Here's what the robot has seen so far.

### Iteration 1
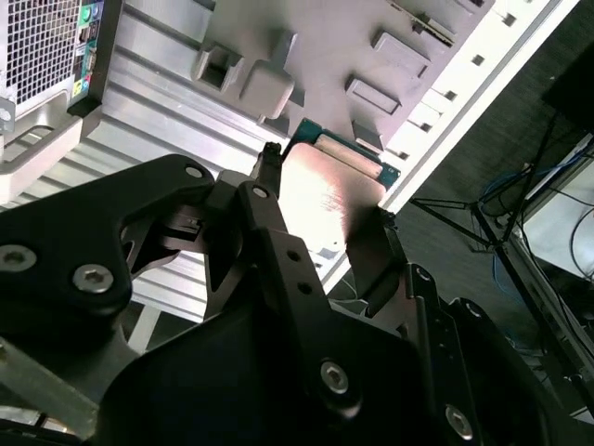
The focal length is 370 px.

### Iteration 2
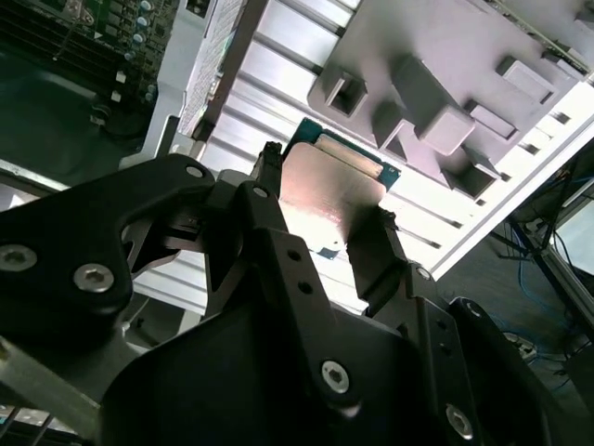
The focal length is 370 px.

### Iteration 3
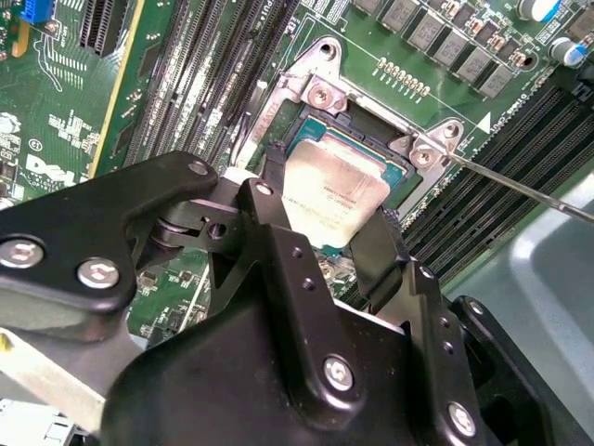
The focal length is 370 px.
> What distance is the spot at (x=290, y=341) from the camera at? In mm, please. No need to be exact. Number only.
66
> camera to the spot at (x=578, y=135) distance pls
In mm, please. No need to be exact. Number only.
137
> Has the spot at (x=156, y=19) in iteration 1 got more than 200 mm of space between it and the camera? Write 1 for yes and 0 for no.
1
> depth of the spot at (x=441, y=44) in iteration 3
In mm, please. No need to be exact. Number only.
116
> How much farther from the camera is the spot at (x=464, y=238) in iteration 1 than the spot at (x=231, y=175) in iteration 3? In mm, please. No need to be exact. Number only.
1445
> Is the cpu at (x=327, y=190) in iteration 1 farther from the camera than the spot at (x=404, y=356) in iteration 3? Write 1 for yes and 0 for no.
1
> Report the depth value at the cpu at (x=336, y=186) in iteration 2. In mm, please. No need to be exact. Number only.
143
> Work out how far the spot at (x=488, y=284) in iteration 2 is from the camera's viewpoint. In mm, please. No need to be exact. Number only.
1712
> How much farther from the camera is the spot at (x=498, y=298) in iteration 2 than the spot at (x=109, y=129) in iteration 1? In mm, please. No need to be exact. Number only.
1354
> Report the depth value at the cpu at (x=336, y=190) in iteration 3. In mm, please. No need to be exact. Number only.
147
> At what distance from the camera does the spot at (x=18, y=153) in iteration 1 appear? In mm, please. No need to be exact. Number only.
292
